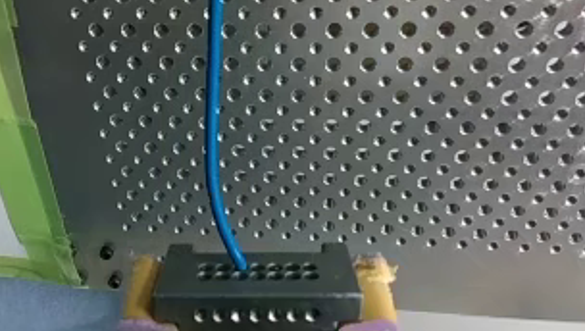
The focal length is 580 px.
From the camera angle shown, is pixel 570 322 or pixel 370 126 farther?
pixel 570 322

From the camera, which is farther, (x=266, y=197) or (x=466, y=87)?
(x=266, y=197)

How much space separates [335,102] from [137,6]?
0.420ft

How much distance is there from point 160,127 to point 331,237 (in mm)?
141

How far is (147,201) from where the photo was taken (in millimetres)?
407

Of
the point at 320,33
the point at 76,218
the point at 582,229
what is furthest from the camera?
the point at 76,218

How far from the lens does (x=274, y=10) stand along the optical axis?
32.6cm

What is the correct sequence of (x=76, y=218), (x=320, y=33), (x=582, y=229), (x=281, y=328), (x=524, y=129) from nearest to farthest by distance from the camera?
(x=281, y=328)
(x=320, y=33)
(x=524, y=129)
(x=582, y=229)
(x=76, y=218)

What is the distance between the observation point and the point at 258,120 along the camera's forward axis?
36.4 centimetres

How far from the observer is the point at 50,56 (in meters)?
0.35

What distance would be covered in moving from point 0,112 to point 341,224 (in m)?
0.24

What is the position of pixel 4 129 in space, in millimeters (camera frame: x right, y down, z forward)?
(-196, -24, 385)

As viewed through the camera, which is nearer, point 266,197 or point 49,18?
point 49,18

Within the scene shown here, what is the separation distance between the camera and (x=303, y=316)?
0.364ft

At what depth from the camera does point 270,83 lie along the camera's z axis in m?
0.35

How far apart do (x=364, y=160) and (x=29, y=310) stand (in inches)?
13.38

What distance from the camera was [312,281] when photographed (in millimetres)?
114

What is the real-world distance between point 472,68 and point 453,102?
22mm

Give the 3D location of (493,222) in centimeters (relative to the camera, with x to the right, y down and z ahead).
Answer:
(13.2, 3.8, 39.0)

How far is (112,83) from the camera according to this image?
359 mm

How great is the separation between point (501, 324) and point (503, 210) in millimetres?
109

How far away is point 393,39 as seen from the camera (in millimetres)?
330

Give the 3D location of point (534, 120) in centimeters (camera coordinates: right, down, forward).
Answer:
(13.9, -2.6, 34.9)
